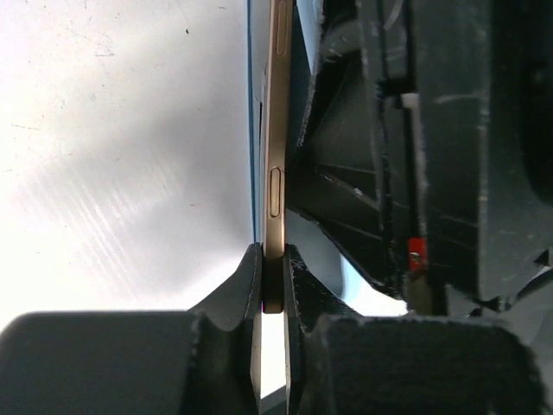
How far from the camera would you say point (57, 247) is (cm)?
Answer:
18.6 cm
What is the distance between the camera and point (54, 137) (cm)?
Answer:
17.8 cm
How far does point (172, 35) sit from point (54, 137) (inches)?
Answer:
3.3 in
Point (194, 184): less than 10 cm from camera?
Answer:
No
